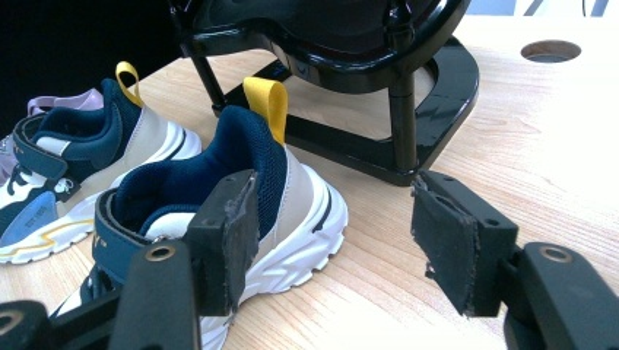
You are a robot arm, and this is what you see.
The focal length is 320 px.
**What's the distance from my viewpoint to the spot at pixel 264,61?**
approximately 18.7 in

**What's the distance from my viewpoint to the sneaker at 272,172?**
approximately 6.6 in

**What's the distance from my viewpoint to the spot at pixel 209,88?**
approximately 14.6 in

